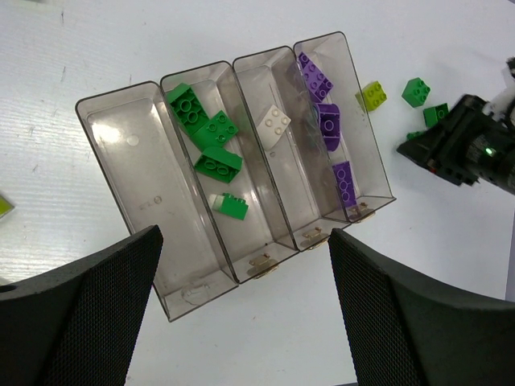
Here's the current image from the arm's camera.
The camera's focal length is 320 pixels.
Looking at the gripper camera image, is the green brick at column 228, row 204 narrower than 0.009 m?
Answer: No
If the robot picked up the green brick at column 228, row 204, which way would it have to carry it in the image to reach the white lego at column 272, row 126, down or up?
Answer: Up
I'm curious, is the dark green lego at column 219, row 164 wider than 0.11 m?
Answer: No
